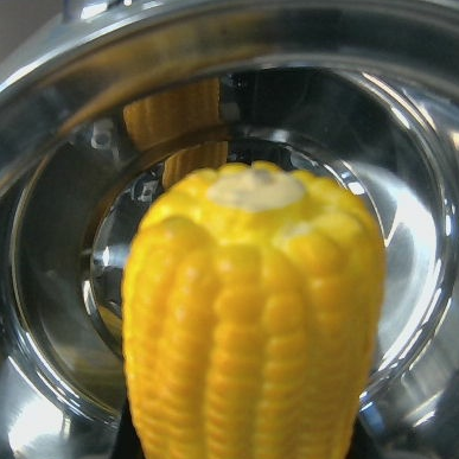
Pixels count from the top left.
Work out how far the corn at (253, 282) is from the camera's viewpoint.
97 millimetres.
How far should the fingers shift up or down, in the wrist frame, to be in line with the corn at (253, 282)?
54 millimetres up.
